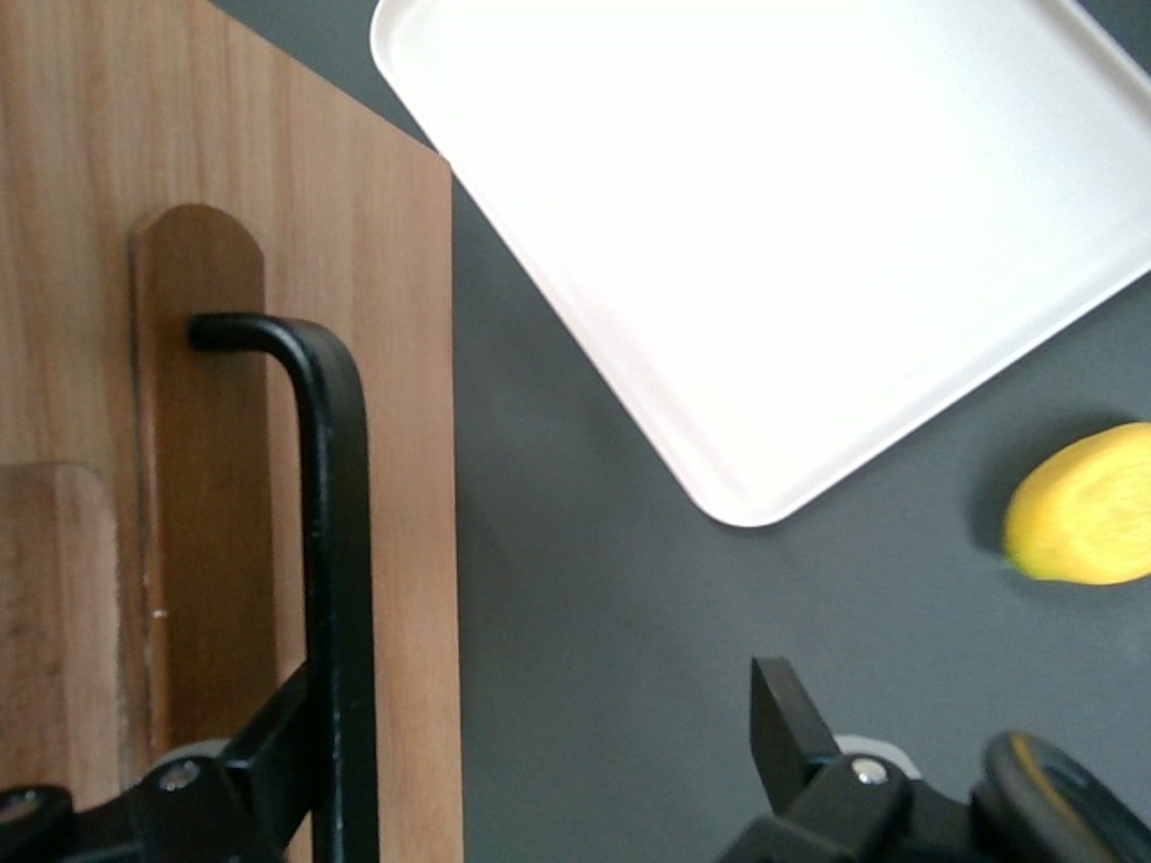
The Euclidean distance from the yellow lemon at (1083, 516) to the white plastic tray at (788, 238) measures 0.181 m.
